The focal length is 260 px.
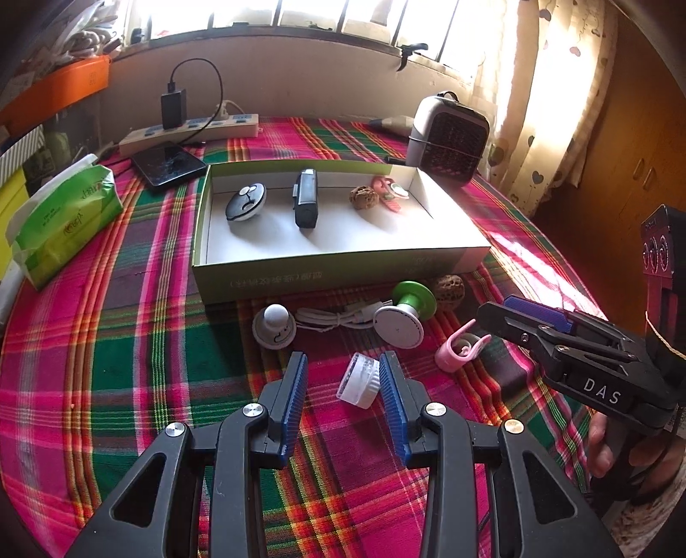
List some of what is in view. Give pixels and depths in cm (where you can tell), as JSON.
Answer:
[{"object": "green-and-white spool", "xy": [405, 316], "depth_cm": 14.7}, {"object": "white cable", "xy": [335, 320]}, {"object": "small white knob", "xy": [275, 329], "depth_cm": 14.1}, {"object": "shallow green-and-white box", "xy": [343, 275], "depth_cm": 17.7}, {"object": "walnut", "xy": [363, 198], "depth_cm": 24.2}, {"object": "power strip", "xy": [187, 129], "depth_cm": 30.8}]

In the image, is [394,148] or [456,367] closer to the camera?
[456,367]

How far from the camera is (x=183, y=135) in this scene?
311 mm

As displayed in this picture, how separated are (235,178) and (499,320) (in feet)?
0.847

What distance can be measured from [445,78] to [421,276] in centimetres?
65.3

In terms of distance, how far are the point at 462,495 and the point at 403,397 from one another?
43 mm

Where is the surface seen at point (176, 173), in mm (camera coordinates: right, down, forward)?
(-195, -140, 242)

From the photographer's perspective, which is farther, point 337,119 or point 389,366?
point 337,119

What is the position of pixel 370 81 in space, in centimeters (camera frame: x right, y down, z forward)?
(6.4, -49.2, 47.0)

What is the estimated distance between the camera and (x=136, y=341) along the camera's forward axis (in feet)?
0.426

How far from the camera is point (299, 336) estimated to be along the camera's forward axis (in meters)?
0.161

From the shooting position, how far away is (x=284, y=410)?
78mm

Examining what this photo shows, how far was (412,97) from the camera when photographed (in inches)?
20.61

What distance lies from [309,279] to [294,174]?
143mm

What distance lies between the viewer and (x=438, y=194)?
0.876 feet

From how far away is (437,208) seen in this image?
0.893 feet

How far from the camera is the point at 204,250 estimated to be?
173 millimetres

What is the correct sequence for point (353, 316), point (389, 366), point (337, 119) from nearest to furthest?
point (389, 366) < point (353, 316) < point (337, 119)
